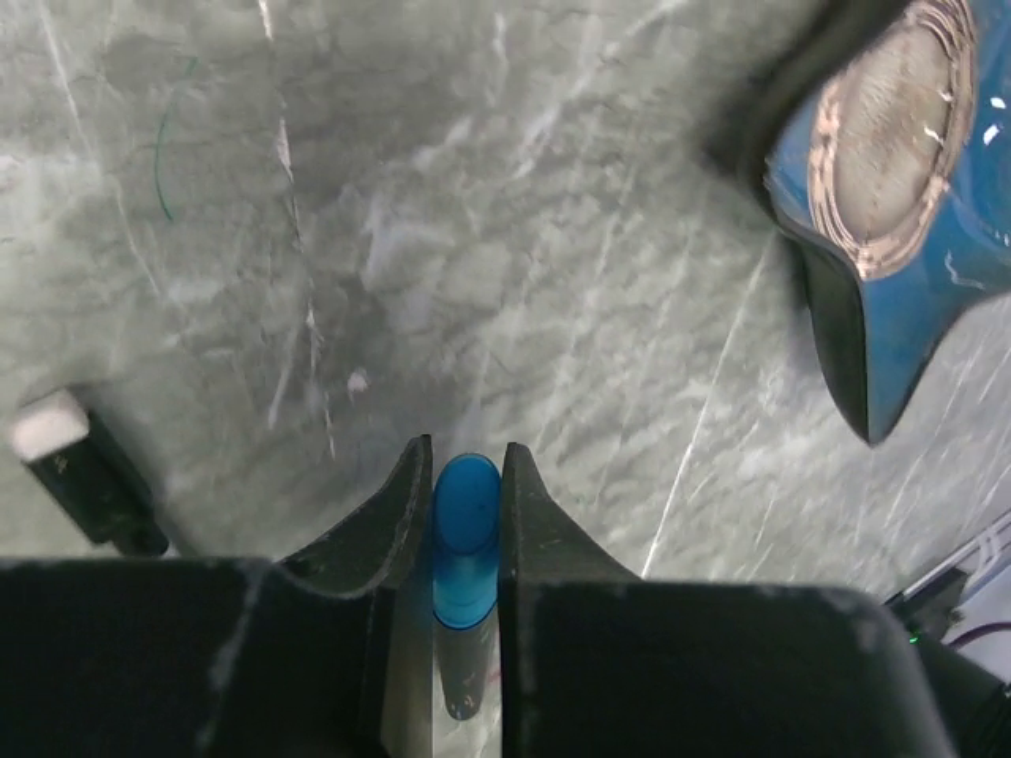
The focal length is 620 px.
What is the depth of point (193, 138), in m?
0.12
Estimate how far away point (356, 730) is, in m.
0.07
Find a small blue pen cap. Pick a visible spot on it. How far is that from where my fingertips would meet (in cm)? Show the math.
Where the fingertips would meet: pixel (478, 456), depth ~ 14.9 cm
Small blue pen cap: pixel (468, 485), depth ~ 12.6 cm
Forward = object depth - fingertip depth = 12.6 - 14.9 = -2.3 cm
Right of the fingertips ~ -0.1 cm
Down from the fingertips ~ 0.3 cm
Distance = sqrt(forward**2 + right**2 + down**2) = sqrt((-2.3)**2 + (-0.1)**2 + 0.3**2) = 2.3 cm
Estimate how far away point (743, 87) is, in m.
0.19
